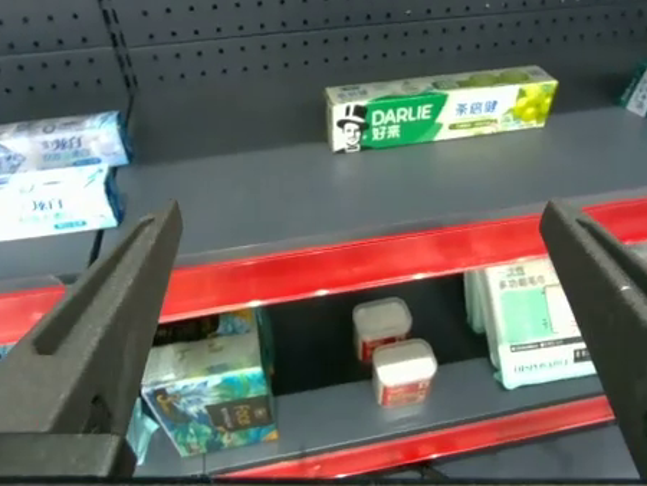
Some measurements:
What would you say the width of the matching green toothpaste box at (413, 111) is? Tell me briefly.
Edge to edge, the matching green toothpaste box at (413, 111) spans 2.3 in.
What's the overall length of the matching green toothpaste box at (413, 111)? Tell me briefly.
The physical length of the matching green toothpaste box at (413, 111) comes to roughly 8.7 in.
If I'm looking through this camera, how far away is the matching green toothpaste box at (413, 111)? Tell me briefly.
The distance between the lens and the matching green toothpaste box at (413, 111) is 17.0 in.
